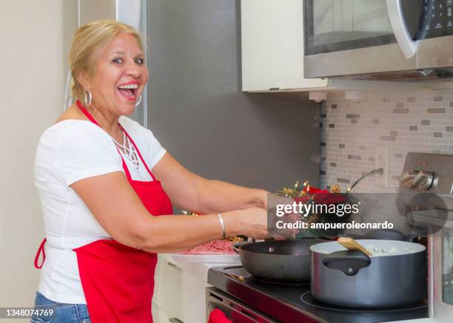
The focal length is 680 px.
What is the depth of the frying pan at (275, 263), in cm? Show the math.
Opposite edges: (236, 248), (325, 240)
True size parallel to the image plane ≈ 22.8 cm
Size in pixels = √((325 − 236)² + (248 − 240)²) = 89 px
Distance from the camera = focal length × true size / size in pixels = 680 × 22.8 / 89 = 174.2 cm
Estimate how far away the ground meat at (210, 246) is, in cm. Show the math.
Opposite edges: (179, 253), (234, 250)
True size parallel to the image plane ≈ 18.1 cm
Size in pixels = √((234 − 179)² + (253 − 250)²) = 55 px
Distance from the camera = focal length × true size / size in pixels = 680 × 18.1 / 55 = 223.8 cm
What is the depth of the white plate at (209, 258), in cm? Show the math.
Opposite edges: (172, 258), (240, 258)
True size parallel to the image plane ≈ 21.3 cm
Size in pixels = 240 − 172 = 68 px
Distance from the camera = focal length × true size / size in pixels = 680 × 21.3 / 68 = 213.0 cm
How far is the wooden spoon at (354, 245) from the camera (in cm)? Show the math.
Opposite edges: (337, 241), (370, 252)
True size parallel to the image plane ≈ 7.7 cm
Size in pixels = √((370 − 337)² + (252 − 241)²) = 35 px
Distance from the camera = focal length × true size / size in pixels = 680 × 7.7 / 35 = 149.6 cm
